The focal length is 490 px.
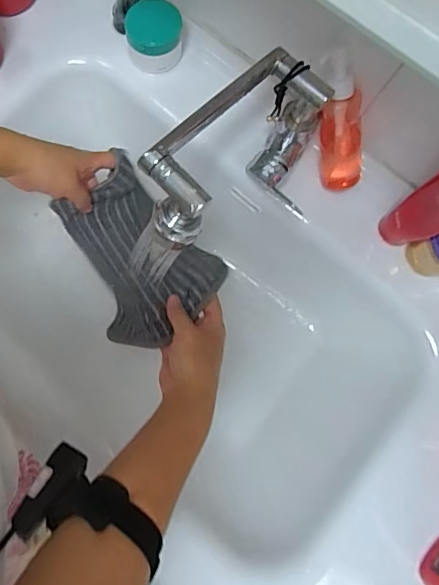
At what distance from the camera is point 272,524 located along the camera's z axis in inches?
22.67

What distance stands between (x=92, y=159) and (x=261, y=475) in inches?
16.00

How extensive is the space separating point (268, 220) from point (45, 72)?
35.4 cm

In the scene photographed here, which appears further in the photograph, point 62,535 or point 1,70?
point 1,70

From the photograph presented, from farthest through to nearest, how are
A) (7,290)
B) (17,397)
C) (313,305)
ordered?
1. (313,305)
2. (7,290)
3. (17,397)

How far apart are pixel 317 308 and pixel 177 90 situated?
0.334m

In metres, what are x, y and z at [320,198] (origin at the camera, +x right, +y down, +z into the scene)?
(0.128, -0.123, 0.629)

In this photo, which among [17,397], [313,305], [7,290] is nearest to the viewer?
[17,397]

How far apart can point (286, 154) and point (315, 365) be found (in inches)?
10.58

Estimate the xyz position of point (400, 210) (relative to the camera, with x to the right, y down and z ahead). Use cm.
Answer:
(19.2, -9.1, 53.8)

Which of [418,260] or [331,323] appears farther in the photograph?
[331,323]

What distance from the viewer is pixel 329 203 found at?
2.058 ft

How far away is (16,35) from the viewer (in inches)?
23.15

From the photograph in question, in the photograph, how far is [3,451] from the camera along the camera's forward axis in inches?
17.14

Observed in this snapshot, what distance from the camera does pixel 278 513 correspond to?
582 millimetres

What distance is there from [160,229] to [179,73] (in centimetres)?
27.3

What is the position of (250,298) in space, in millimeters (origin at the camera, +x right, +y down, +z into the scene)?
(39, 3, 680)

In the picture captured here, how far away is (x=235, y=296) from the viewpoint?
2.242ft

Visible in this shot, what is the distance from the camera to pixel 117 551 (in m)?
0.365

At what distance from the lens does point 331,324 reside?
2.142 ft

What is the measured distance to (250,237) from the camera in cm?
66.4

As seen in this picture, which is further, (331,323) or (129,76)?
(331,323)

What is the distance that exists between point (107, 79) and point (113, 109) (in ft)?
0.129
